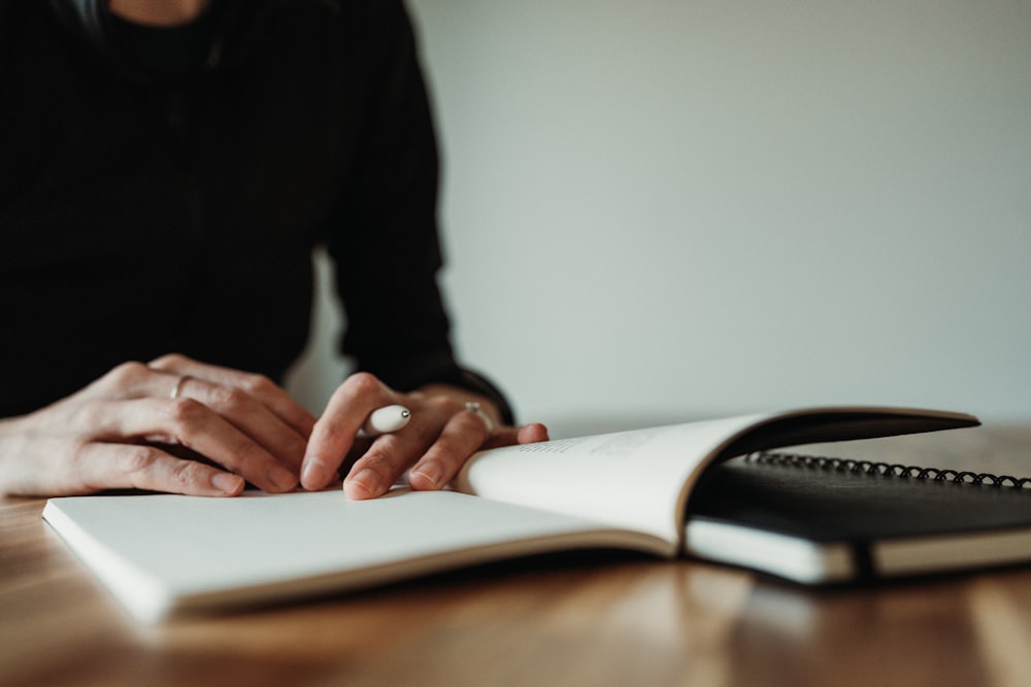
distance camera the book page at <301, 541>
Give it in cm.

The depth is 42.5 centimetres.

